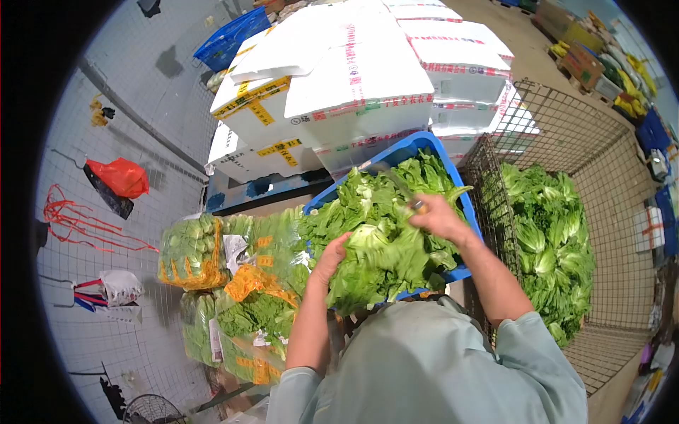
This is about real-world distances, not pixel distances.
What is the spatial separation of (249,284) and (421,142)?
0.80 m

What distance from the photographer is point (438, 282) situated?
0.59 metres

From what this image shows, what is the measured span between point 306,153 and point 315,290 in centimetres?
106.7

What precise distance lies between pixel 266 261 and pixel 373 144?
78.7 centimetres

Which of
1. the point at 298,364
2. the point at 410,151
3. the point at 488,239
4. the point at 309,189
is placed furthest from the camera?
the point at 309,189

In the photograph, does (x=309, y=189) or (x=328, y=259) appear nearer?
(x=328, y=259)

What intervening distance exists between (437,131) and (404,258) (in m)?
0.77

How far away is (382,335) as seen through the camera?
322mm

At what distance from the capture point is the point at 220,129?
1.20 m

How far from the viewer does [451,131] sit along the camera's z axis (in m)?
0.94

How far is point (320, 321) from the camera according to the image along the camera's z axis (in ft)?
1.35

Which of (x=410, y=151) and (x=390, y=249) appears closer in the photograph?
(x=390, y=249)

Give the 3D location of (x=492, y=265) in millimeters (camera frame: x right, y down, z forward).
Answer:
(222, 69, 345)

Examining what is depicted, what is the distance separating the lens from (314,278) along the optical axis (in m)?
0.44

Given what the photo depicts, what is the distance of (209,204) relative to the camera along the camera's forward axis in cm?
163.4

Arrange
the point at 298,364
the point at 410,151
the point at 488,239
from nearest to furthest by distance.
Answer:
the point at 298,364 → the point at 410,151 → the point at 488,239

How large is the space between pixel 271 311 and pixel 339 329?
1.169 feet

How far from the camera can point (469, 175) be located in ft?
4.02

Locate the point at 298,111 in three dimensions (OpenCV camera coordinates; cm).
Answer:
(-21.8, -35.5, 57.2)

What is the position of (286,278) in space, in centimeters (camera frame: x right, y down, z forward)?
(-40.4, 25.2, 98.7)

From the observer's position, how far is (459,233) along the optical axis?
0.37 meters

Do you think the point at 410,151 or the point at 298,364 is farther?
the point at 410,151

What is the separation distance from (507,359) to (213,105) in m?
1.89
